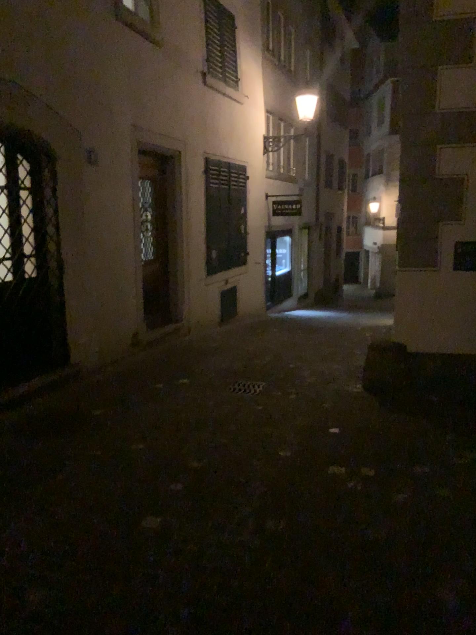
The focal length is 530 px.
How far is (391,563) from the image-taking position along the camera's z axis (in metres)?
2.45

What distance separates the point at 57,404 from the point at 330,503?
2816mm

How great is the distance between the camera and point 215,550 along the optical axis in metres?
2.61

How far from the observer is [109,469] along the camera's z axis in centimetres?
354

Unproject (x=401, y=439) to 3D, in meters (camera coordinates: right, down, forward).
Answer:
(1.22, 0.95, 3.94)

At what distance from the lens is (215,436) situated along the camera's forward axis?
412 cm

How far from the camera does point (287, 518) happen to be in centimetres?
289

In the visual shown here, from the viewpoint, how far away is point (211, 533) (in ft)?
9.10

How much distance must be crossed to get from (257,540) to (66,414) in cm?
247

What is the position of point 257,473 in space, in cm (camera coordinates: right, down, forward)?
(14, 106, 345)

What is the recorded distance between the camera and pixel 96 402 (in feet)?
16.1

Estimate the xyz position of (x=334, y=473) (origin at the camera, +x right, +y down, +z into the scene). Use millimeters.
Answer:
(626, 1045, 3408)

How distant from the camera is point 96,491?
3.24 metres

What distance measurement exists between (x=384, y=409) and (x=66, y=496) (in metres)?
2.70

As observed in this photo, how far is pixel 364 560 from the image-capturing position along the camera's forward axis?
8.16ft
